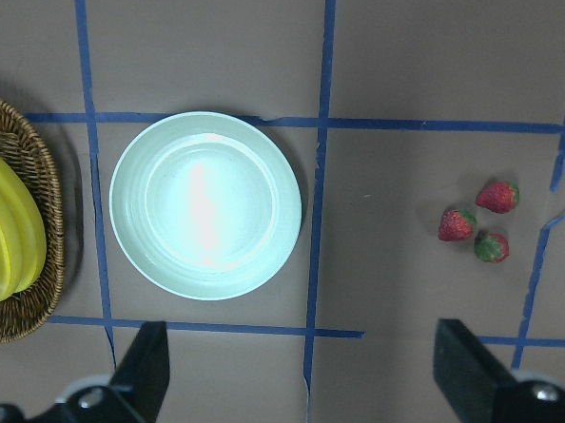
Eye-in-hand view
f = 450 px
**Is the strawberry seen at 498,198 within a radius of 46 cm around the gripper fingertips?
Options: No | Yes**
Yes

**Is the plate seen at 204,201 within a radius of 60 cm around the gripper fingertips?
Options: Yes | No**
Yes

